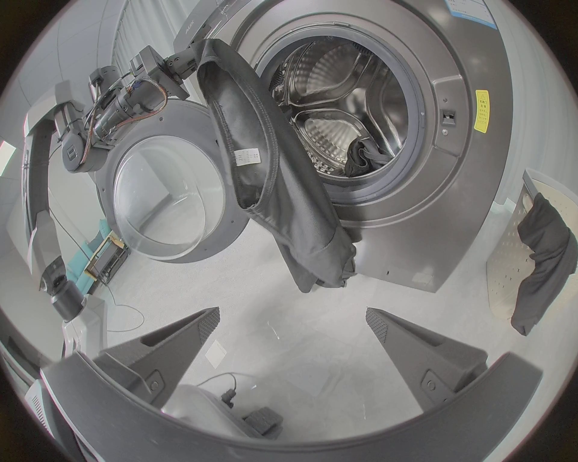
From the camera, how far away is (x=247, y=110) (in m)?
0.160

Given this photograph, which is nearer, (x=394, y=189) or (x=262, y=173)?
(x=262, y=173)

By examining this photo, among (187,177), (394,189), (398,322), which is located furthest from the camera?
(187,177)

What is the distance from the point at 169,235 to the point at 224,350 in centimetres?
46.1

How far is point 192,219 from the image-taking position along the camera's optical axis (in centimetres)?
40.0

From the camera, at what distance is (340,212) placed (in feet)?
1.194

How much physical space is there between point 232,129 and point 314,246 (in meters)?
0.212

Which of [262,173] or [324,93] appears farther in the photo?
[324,93]

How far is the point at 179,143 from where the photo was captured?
0.916 feet

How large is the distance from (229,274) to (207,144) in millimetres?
624

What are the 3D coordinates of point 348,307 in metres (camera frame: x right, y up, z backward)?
(0.189, -0.251, -0.459)

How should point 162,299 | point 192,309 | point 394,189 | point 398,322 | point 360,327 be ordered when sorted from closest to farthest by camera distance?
point 398,322 < point 394,189 < point 360,327 < point 192,309 < point 162,299

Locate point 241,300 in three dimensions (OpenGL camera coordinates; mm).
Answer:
(-204, -299, -614)

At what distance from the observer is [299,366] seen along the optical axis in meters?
0.375

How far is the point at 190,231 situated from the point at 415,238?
0.583 m

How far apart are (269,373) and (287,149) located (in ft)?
1.944

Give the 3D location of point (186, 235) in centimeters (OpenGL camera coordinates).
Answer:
(-31.2, -1.5, -42.1)

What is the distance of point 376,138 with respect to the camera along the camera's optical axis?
0.429 metres

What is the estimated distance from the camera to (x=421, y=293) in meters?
0.388

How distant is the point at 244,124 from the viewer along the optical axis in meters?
0.168

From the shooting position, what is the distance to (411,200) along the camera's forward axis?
0.238 meters

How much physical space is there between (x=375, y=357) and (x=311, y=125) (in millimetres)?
801

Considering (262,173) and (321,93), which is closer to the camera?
(262,173)
